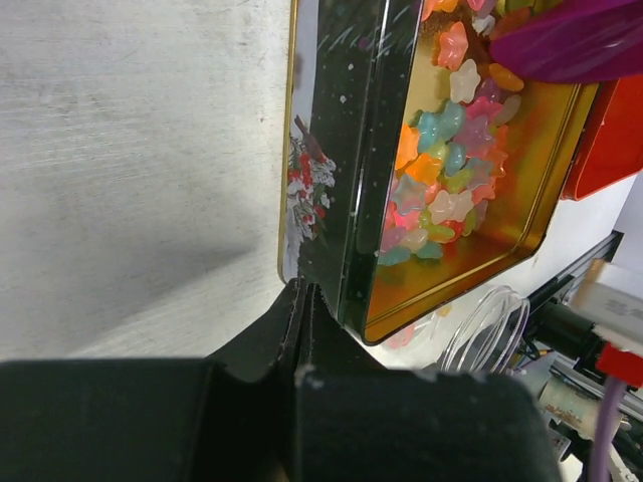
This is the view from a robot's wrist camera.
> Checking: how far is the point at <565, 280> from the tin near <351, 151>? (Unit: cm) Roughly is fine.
Around 57cm.
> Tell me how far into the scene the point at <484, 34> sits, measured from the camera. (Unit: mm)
I'd say 205mm.
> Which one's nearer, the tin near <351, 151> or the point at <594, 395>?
Closer: the tin near <351, 151>
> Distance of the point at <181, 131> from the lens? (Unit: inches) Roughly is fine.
Approximately 5in.
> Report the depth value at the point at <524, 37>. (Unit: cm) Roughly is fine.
The camera is 20cm from the point at <524, 37>.
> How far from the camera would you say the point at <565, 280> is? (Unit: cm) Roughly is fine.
57cm.
